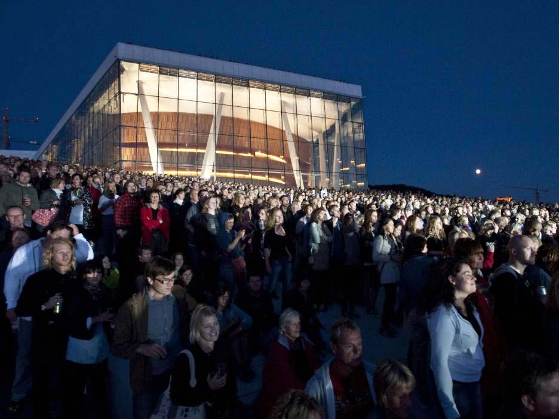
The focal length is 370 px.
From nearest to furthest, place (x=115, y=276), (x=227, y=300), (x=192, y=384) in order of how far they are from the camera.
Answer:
1. (x=192, y=384)
2. (x=227, y=300)
3. (x=115, y=276)

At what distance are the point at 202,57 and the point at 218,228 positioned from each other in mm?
29702

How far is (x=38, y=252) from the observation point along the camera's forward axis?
4127 mm

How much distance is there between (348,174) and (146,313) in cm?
3451

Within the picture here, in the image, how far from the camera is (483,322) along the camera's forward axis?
2849 mm

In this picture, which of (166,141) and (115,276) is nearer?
(115,276)

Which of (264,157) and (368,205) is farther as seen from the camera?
(264,157)

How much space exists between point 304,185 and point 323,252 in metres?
30.2

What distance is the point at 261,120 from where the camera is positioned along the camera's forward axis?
35.5m

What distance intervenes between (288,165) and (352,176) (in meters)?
6.36

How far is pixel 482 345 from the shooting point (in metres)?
2.74

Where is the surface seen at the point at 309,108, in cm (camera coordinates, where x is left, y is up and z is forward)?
(-299, 989, 3635)

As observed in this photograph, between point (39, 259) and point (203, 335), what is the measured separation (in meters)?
2.31

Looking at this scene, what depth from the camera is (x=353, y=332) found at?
268cm

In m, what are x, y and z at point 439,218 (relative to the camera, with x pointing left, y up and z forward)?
(-2.39, -0.14, 5.40)

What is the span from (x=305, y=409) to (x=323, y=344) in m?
2.87

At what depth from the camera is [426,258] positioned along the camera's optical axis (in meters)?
4.15

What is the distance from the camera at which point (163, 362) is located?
3249mm

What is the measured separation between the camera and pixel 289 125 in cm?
3592

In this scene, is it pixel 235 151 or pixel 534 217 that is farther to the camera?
pixel 235 151

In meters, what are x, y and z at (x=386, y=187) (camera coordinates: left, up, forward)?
(-13.71, 2.87, 46.79)

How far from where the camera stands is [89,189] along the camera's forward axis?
8513mm

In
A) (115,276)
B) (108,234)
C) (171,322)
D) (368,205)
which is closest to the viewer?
(171,322)
